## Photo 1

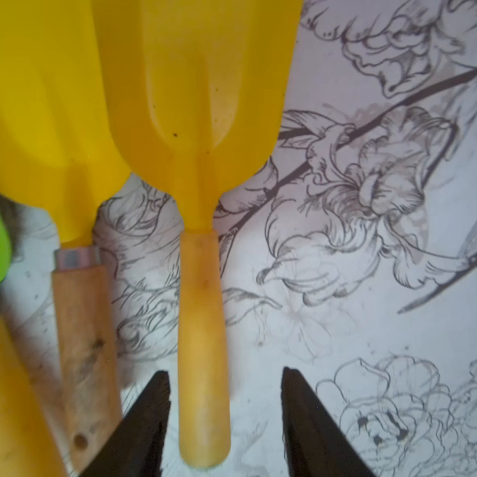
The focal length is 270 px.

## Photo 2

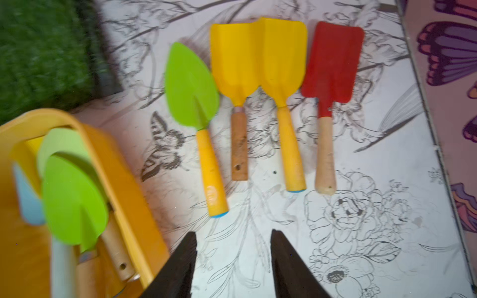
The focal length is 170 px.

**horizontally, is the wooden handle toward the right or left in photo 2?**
right

